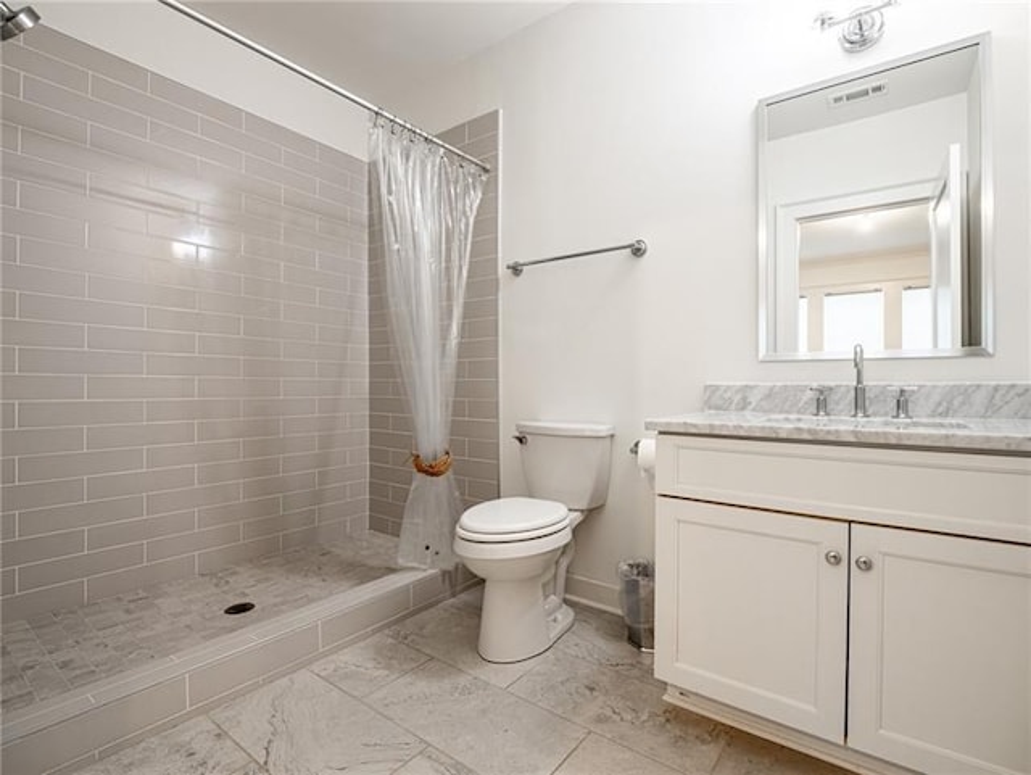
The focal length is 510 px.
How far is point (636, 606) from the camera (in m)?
1.815
